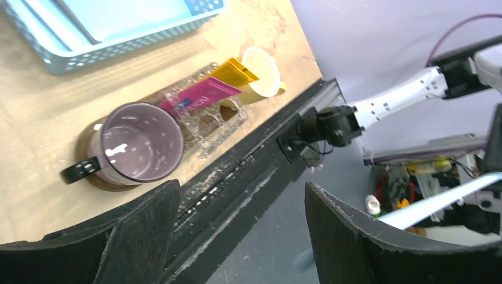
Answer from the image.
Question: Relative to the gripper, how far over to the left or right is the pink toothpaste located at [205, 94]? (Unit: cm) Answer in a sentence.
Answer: The left-right offset of the pink toothpaste located at [205, 94] with respect to the end effector is 5.0 cm to the left.

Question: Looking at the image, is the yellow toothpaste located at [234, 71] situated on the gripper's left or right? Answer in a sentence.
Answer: The yellow toothpaste located at [234, 71] lies to the gripper's left.

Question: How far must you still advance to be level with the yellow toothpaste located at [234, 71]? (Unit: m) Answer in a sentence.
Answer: Projected onto the approach axis, the distance from the fingertips to the yellow toothpaste located at [234, 71] comes to 0.189 m.

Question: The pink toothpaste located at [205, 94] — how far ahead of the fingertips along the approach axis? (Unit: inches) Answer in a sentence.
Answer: Along the gripper's pointing direction, the pink toothpaste located at [205, 94] lies ahead of the fingertips by 6.2 in.

